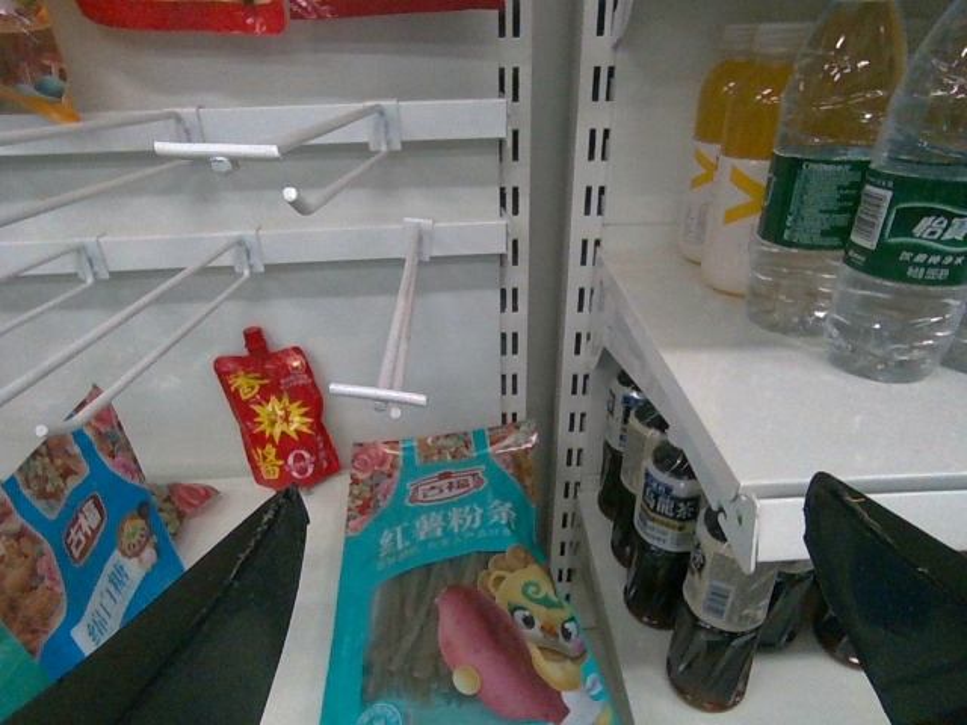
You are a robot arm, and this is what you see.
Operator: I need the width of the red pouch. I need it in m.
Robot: 0.088 m.
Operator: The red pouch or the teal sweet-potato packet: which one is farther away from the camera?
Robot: The red pouch.
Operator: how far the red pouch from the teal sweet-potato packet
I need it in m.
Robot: 0.281 m.
